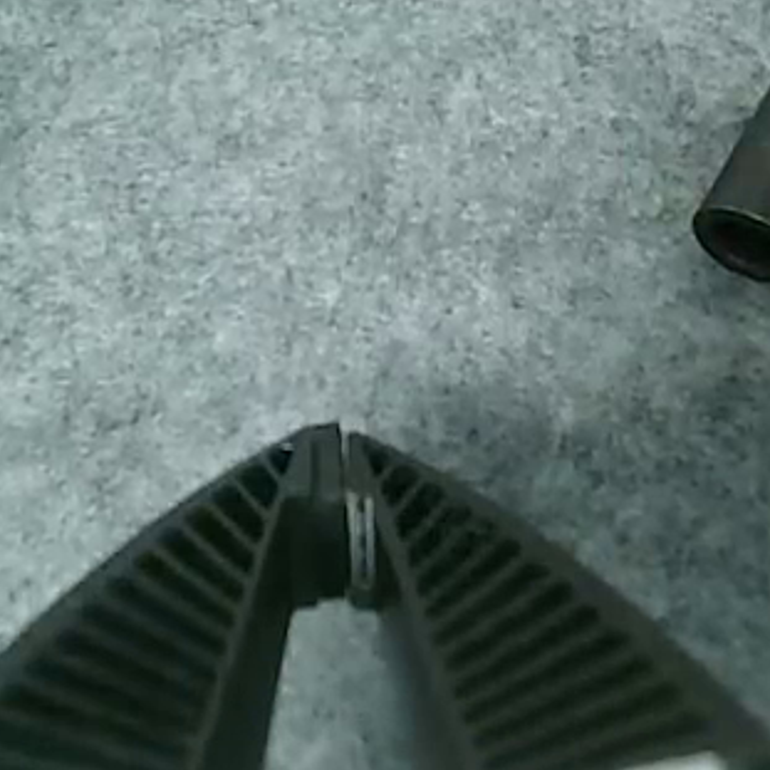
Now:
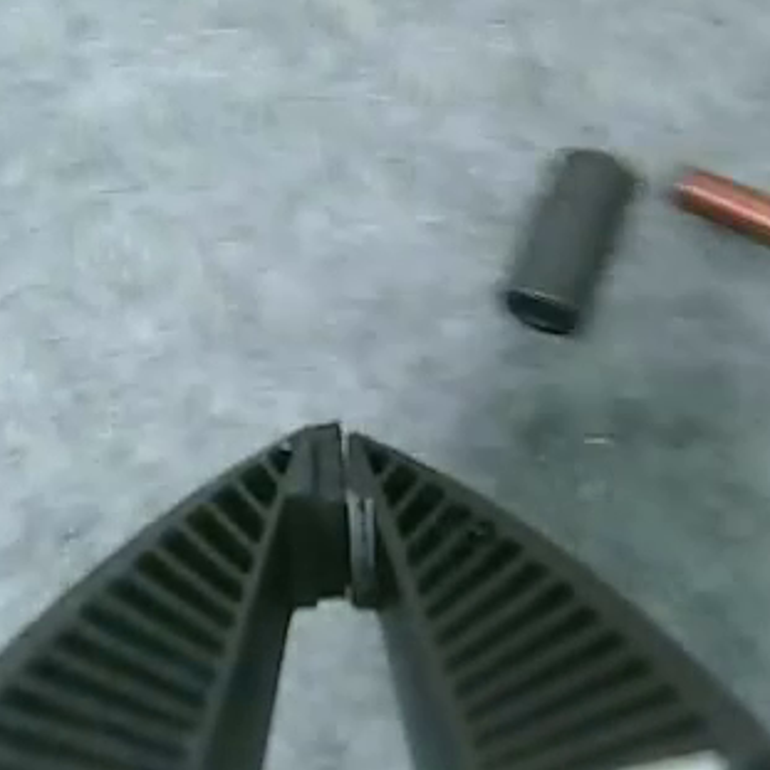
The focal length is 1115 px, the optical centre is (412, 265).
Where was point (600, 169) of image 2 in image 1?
out of view
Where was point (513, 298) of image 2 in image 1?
[716, 225]
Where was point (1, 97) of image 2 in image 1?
out of view
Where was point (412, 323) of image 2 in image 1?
[572, 234]
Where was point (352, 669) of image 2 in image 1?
hidden
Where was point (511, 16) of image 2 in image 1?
out of view
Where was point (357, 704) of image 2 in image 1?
hidden
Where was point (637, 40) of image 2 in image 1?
out of view
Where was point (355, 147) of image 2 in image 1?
[525, 14]
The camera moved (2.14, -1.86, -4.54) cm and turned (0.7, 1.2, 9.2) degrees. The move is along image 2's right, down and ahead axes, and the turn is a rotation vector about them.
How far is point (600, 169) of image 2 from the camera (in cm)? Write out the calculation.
Match in image 1: out of view, so can't triangulate
Depth by eye ≈ 22.1 cm
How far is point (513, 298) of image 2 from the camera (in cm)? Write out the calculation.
Match in image 1: (716, 225)
Lens distortion: small
With the camera's turn undone = (716, 225) rotated by (-0.7, -1.2, -9.2) degrees = (682, 193)
Shift in x = 682 - 513 = 169 px
Pixels from centre = 682 - 412 = 270 px
Depth = (focal length · move right - pixels from centre · move ahead) / shift = (1115 · 2.14 - 270 · (-4.54)) / 169 = (2386.1 - (-1225.8)) / 169 = 3611.9 / 169 = 21.4 cm
